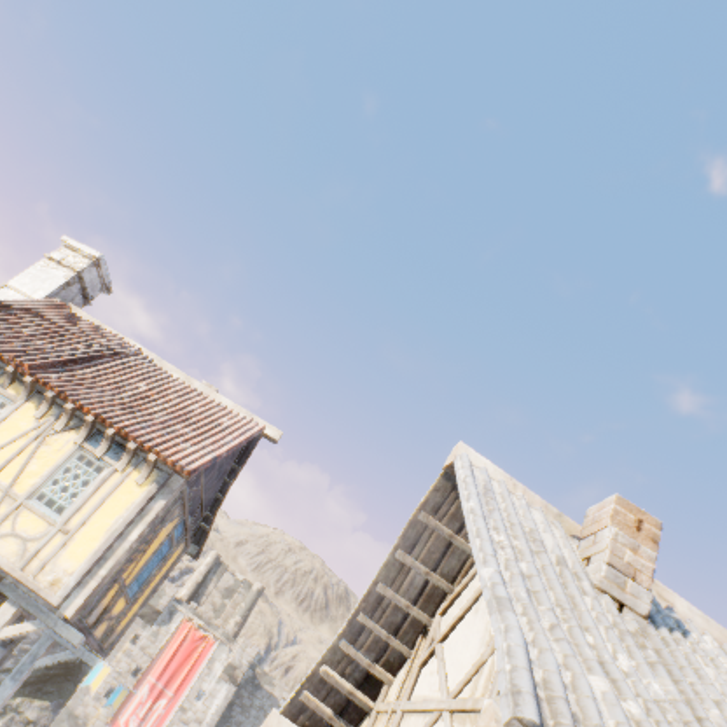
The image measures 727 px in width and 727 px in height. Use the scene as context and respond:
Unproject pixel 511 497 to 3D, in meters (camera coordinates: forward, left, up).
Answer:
(6.07, -1.57, -1.44)

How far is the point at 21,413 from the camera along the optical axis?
10981 millimetres

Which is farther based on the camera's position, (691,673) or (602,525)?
(602,525)

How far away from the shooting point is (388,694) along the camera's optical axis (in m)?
6.13

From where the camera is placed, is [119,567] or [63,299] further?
[63,299]

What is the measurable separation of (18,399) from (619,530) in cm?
1105

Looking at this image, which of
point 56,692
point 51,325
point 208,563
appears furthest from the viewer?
point 208,563

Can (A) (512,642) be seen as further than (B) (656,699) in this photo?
No

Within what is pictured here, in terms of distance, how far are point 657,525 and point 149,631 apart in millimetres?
42410

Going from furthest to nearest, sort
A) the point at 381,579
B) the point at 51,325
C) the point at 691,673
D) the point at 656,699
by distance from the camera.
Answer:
the point at 51,325 → the point at 381,579 → the point at 691,673 → the point at 656,699

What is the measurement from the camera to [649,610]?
5.64 m

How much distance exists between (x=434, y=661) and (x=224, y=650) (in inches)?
1618

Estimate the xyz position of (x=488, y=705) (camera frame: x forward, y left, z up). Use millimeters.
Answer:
(2825, -615, -1705)

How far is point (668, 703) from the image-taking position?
12.7 feet

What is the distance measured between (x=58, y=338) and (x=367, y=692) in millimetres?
11124

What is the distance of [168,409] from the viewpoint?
1296cm

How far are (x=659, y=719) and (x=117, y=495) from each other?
9.50 m

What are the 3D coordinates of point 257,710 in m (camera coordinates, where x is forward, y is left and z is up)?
(42.37, 8.12, -26.41)

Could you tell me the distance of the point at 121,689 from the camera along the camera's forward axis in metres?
11.4

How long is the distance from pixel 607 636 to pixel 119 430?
9.27 metres

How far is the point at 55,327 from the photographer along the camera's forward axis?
13.6 m

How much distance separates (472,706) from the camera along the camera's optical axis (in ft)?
14.8

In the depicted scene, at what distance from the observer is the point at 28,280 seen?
15144 millimetres
